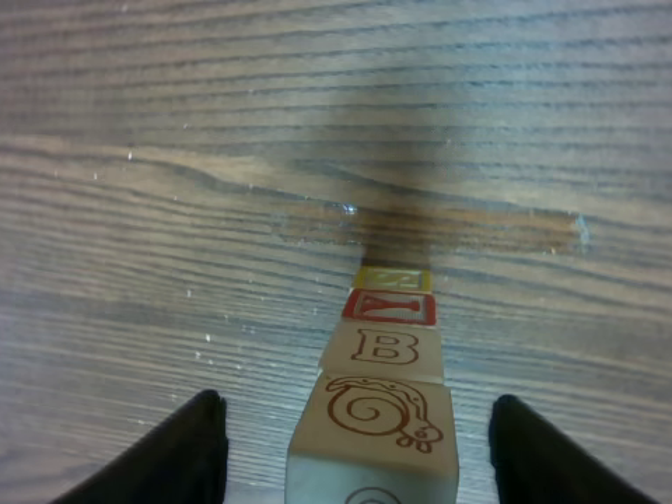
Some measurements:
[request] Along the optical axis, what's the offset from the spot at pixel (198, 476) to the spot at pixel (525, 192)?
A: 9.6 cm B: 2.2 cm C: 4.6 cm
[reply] A
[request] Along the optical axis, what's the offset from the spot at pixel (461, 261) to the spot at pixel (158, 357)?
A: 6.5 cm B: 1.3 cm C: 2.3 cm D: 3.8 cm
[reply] D
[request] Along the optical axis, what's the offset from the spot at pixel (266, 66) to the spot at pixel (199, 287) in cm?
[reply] 2.9 cm
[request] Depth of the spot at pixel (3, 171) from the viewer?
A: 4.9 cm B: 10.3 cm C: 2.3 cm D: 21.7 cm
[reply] D
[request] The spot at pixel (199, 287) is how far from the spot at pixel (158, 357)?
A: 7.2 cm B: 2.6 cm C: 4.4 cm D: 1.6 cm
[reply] C
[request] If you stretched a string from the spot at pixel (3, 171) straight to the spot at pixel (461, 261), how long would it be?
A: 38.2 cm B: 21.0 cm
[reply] B
